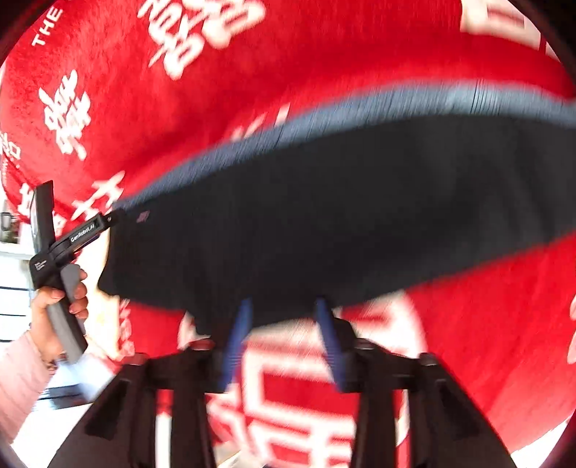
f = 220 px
**Estimate how far the point at [106, 338] lies from the point at [464, 299] in the physical scene. (Unit: cm)**
56.1 cm.

**Who is nearer to the camera, the point at [106, 338] or the point at [464, 299]?**
The point at [464, 299].

**Check the photo: how much farther is the point at [135, 337] than the point at [406, 74], in cm?**
10.9 cm.

**Between the point at [133, 188] and the point at [458, 290], which is at greater depth?**
The point at [133, 188].

**Can you tell how far the point at [238, 200] is from the camera, in cm?**
22.2 cm.

**Measure the point at [458, 290] to the point at [135, 337], straight line. (Unit: cm)**
43.1 cm.

**How much is the distance from the point at [133, 188] to the point at [406, 74], in cm?**
50.9 cm.

